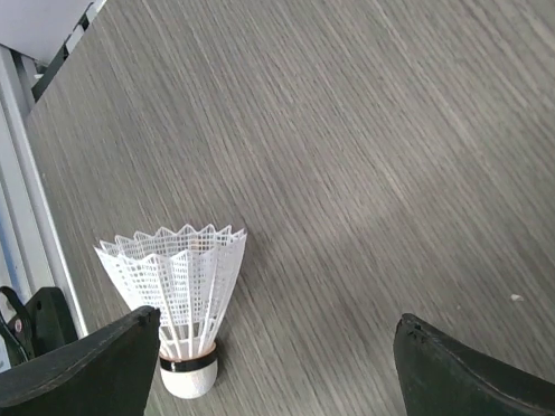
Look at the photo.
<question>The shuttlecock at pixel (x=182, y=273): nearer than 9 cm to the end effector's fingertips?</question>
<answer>Yes.</answer>
